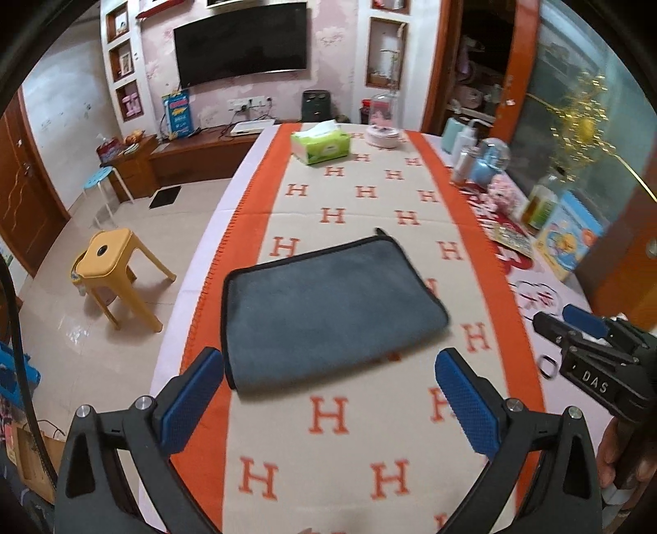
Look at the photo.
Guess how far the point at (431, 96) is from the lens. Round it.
Estimated at 119 centimeters.

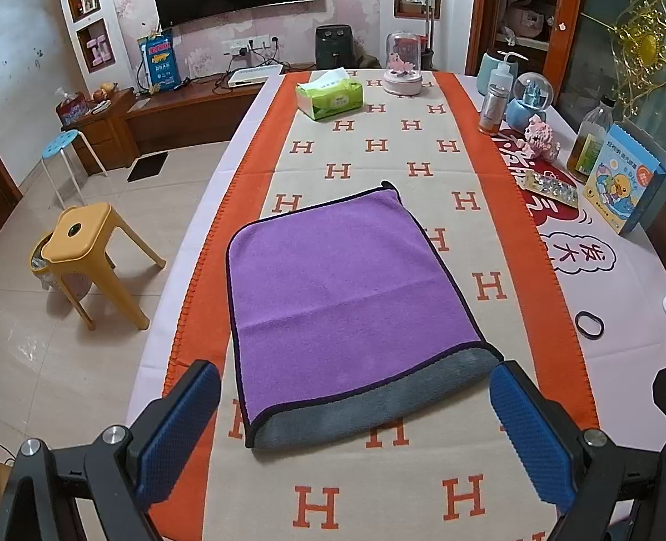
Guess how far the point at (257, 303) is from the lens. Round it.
Estimated at 43 centimeters.

